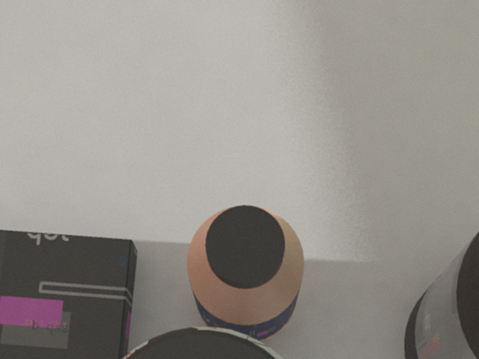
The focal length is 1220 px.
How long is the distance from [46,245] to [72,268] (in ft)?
0.054

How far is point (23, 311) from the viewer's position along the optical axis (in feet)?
1.795

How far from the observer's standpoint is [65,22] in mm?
613

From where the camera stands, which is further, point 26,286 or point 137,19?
point 137,19

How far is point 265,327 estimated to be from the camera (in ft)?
1.706

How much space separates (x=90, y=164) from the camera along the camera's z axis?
1.952ft

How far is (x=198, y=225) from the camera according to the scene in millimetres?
587

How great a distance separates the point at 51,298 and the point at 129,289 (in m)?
0.036

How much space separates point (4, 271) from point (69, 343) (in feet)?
0.146

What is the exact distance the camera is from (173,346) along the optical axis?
42.7 centimetres

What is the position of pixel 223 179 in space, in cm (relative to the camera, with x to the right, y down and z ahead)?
(-0.8, 0.0, 59.3)

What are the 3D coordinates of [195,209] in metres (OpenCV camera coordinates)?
(-0.021, 0.014, 0.589)

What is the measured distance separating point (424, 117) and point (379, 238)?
6.5 cm

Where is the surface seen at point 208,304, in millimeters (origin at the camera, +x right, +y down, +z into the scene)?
(-12, 50, 487)

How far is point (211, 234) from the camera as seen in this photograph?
457 mm

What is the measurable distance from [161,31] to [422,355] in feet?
0.695

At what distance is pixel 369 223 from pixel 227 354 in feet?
0.585

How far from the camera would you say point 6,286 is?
55.0 cm

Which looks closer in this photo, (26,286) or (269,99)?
(26,286)

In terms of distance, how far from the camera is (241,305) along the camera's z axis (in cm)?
47.9
